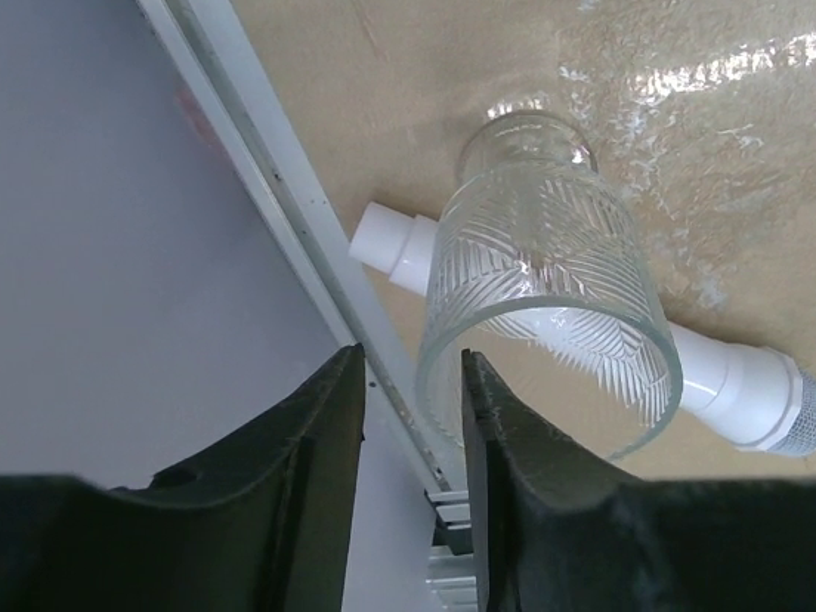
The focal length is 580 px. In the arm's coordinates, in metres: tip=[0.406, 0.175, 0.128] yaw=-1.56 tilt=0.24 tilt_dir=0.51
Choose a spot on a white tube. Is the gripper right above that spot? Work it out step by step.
White tube: at (728, 383)
Where the gripper would land: (451, 167)
Offset right in the picture ≈ 0.126 m
Offset up in the picture ≈ -0.080 m
Picture right, in the arm's axes = (cos(yaw), sin(yaw)) = (cos(-1.56), sin(-1.56)) = (0.011, -1.000)
Picture up, in the arm's axes = (-sin(yaw), cos(yaw)) = (1.000, 0.011)
Move = offset right × picture right + offset up × picture up = 0.126 × (0.011, -1.000) + (-0.080) × (1.000, 0.011) = (-0.079, -0.127) m
Goal = tip + move = (0.406, 0.175) + (-0.079, -0.127) = (0.327, 0.048) m
Length of the move = √((-0.079)² + (-0.127)²) = 0.150 m
Lined up (within 0.02 m)? 0.150 ≥ 0.02, so no
